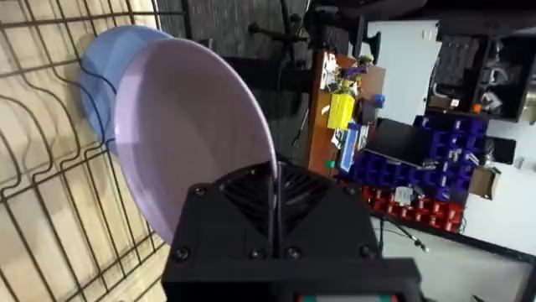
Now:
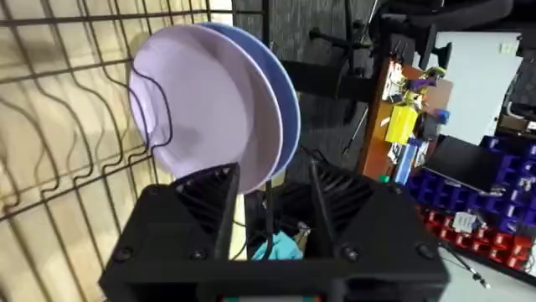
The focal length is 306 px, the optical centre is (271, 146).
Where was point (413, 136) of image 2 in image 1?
[352, 121]
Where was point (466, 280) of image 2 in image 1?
[407, 247]
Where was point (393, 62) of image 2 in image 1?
[327, 53]
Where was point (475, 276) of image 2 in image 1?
[416, 242]
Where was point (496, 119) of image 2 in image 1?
[425, 100]
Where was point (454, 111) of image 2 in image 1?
[388, 95]
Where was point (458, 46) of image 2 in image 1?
[386, 35]
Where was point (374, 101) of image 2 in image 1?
[313, 91]
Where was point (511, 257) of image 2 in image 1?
[447, 222]
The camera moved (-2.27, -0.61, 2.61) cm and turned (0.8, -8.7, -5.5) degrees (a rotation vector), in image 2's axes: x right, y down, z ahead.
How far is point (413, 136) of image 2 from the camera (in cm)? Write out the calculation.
In image 1: (352, 121)
Lens distortion: small
Corrected for the turn = (352, 121) rotated by (-0.8, 8.7, 5.5) degrees = (406, 135)
Parallax in x = 406 - 413 = -7 px, too small to triangulate
Depth by eye ≈ 166.6 cm
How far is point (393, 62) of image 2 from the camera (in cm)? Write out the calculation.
In image 1: (327, 53)
Lens distortion: small
Corrected for the turn = (327, 53) rotated by (-0.8, 8.7, 5.5) degrees = (385, 62)
Parallax in x = 385 - 393 = -8 px, too small to triangulate
Depth by eye ≈ 122.6 cm
